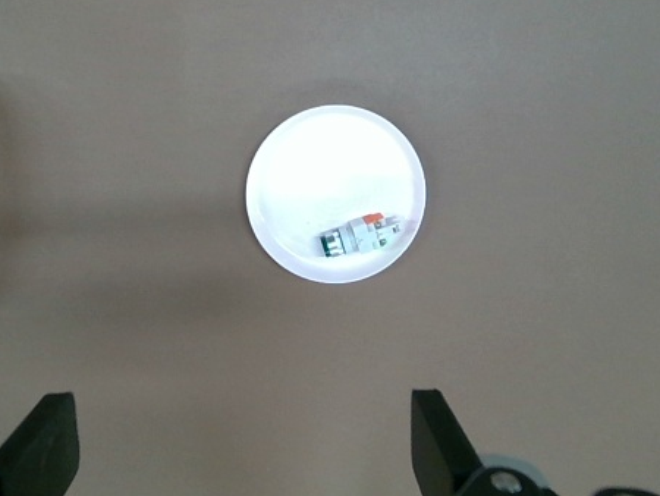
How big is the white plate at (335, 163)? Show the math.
True size ≈ 18.3 cm
Edges: (247, 194), (424, 194)
Size in pixels = 424 − 247 = 177 px
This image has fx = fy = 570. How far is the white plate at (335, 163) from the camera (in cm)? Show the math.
Depth = focal length × true size ÷ size in pixels = 570 × 18.3 ÷ 177 = 58.9 cm
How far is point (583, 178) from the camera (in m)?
0.592
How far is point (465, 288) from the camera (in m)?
0.609
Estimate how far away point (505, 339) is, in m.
0.614
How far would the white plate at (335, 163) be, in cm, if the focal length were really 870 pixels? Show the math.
Depth = focal length × true size ÷ size in pixels = 870 × 18.3 ÷ 177 = 89.9 cm
